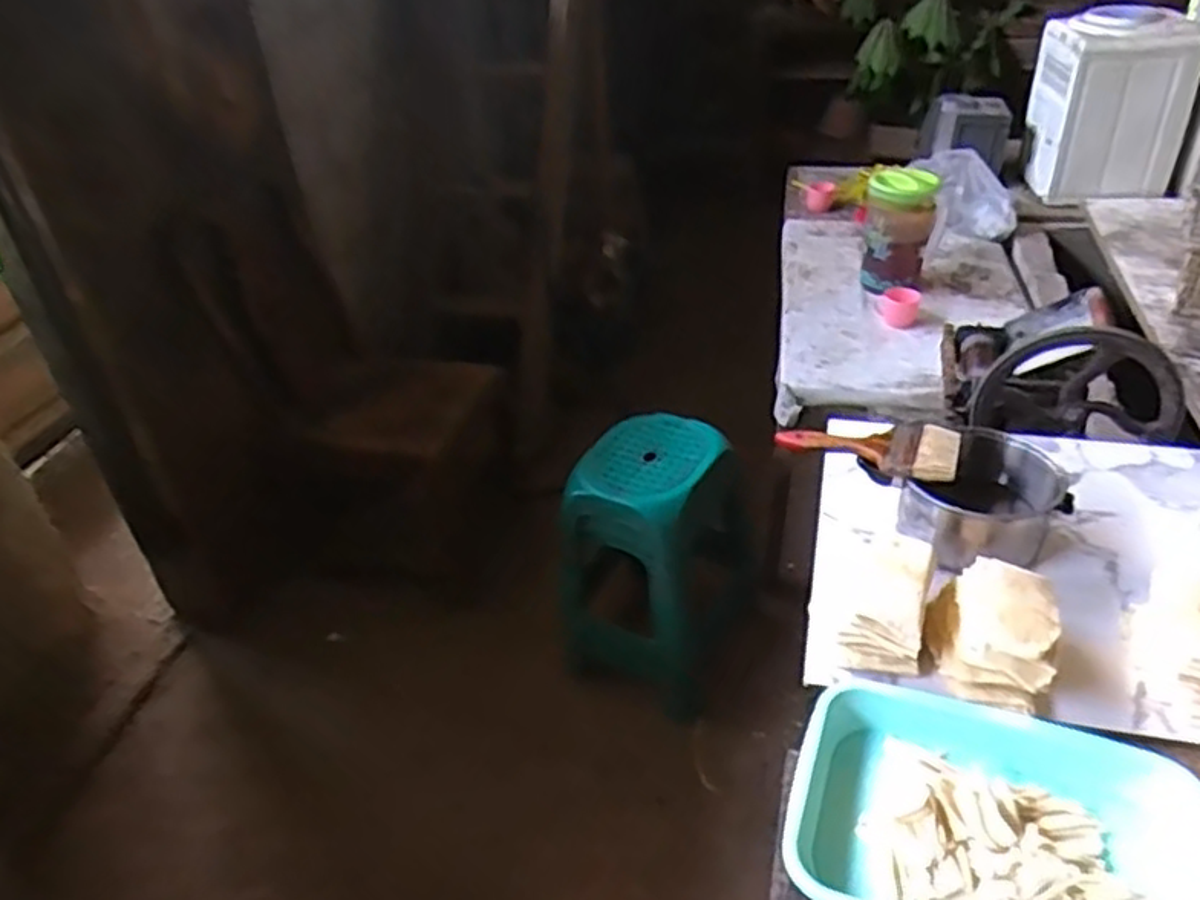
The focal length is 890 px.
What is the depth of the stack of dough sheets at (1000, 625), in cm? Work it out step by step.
Endpoints: (991, 558), (993, 705)
Real size ≈ 14.0 cm
Size in pixels = sqrt((993 - 991)^2 + (705 - 558)^2) = 147 px
Depth = focal length * real size / size in pixels = 890 * 14.0 / 147 = 84.8 cm
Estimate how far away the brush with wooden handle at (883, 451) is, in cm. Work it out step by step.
Endpoints: (775, 433), (959, 458)
Real size ≈ 22.0 cm
Size in pixels = sqrt((959 - 775)^2 + (458 - 433)^2) = 186 px
Depth = focal length * real size / size in pixels = 890 * 22.0 / 186 = 105.3 cm
